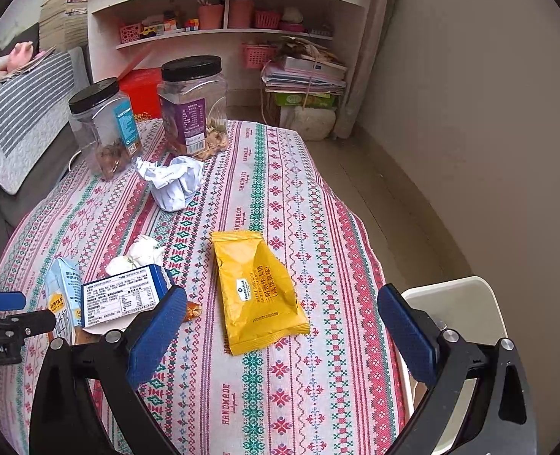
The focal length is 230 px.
Input: Locate a yellow snack bag and estimate the distance from the camera (millimetres).
Output: column 257, row 285, 235 millimetres
Input: Depth check: which is nearer the camera, the spot at column 313, row 285 or the spot at column 235, row 78?
Output: the spot at column 313, row 285
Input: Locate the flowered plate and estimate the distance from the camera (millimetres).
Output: There isn't a flowered plate in this view.
Input: What is the distance between the camera and the spot at column 364, row 305? No need to be exact.
Output: 238 millimetres
